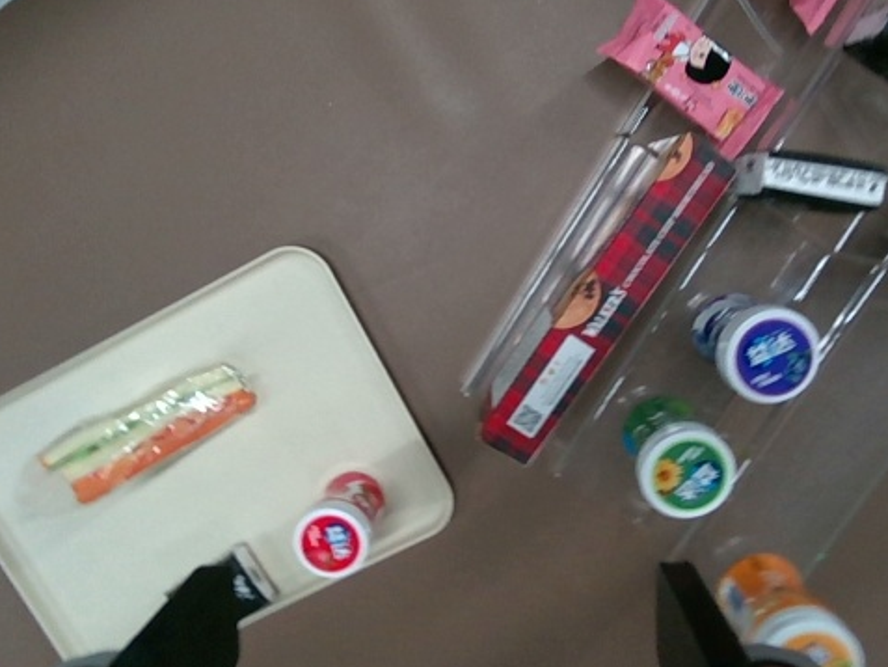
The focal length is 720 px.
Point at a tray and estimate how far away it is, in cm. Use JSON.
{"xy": [94, 569], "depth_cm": 61.9}
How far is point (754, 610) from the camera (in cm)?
40.1
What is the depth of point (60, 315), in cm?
58.5
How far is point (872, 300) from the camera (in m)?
0.570
